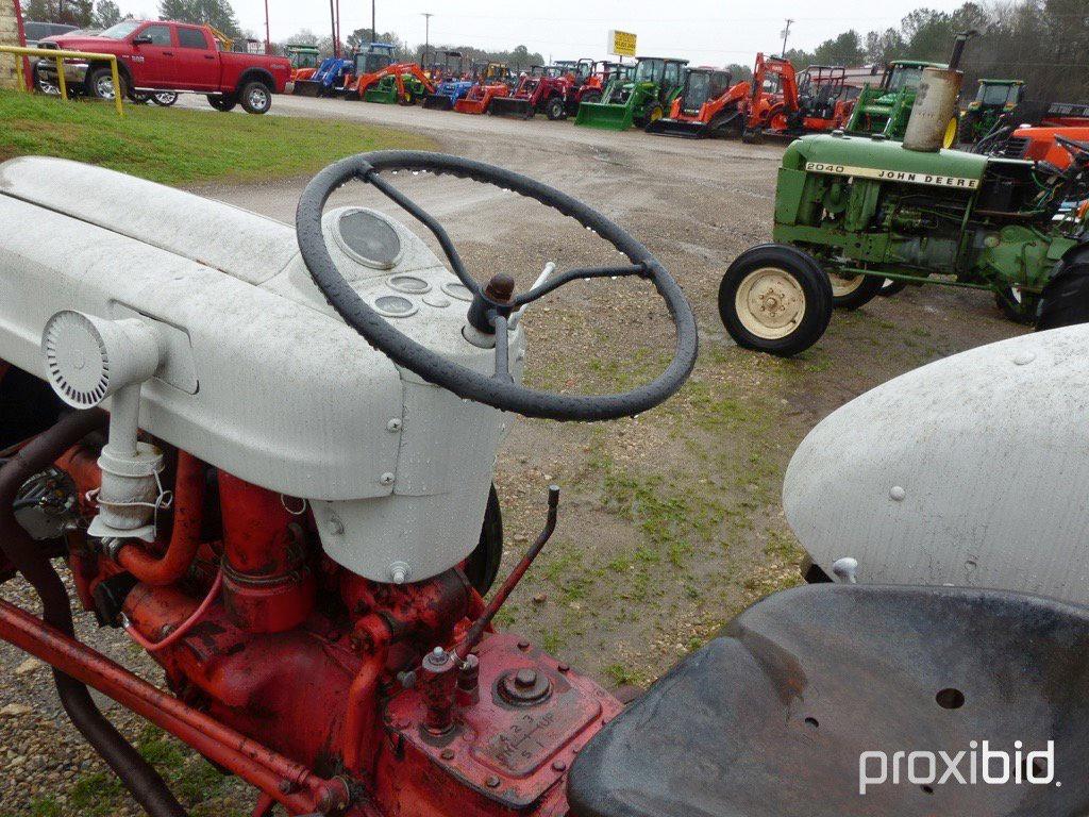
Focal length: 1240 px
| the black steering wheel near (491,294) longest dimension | 1.4 ft |
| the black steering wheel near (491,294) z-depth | 4.2 ft |
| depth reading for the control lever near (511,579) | 4.7 ft |
